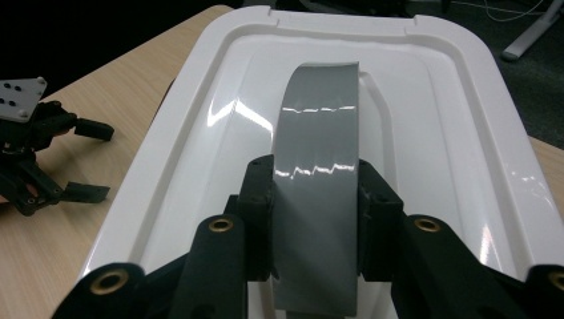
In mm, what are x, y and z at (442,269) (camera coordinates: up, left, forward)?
(-20, -30, 53)

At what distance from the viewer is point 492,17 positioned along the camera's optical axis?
1547 mm

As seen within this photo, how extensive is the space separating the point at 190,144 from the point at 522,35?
72.40 inches

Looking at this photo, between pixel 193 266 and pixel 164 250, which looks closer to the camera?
pixel 193 266

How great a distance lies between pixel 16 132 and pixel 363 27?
1.049 feet

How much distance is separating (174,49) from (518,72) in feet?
4.929

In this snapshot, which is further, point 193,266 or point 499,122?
point 499,122

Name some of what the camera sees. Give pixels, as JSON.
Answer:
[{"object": "grey arched handle", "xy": [319, 165]}]

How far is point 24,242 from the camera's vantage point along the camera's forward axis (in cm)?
30.4

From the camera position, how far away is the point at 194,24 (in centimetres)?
53.6

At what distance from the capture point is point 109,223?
9.8 cm

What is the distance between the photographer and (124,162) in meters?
0.355

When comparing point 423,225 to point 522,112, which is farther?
point 522,112

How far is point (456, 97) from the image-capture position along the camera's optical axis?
148 mm

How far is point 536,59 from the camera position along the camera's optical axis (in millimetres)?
1336

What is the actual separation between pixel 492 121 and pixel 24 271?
1.322 feet

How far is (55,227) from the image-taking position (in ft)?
1.019

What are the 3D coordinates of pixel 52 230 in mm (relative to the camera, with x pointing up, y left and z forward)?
(-77, 246, 309)
